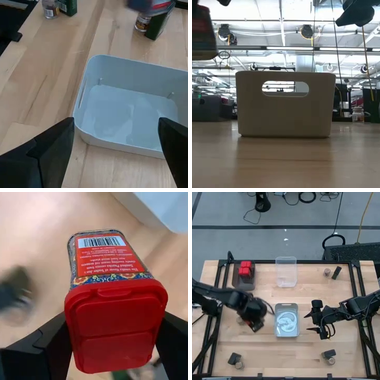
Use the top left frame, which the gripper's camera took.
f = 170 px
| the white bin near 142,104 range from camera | 13.0 in |
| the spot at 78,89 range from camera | 13.4 in |
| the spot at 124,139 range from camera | 11.5 in |
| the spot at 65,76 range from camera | 14.0 in |
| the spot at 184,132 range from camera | 3.1 in |
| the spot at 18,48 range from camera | 15.3 in |
